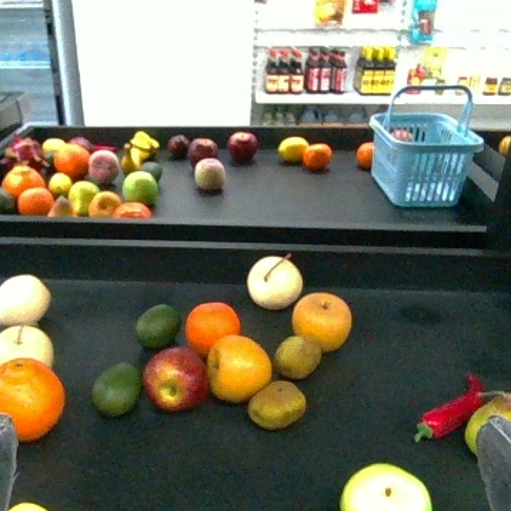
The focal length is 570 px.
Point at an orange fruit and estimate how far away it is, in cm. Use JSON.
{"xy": [213, 320], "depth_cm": 80.5}
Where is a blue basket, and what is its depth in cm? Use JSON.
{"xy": [418, 173], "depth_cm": 134.3}
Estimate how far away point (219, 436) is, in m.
0.69
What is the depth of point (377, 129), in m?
1.47
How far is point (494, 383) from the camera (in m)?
0.78
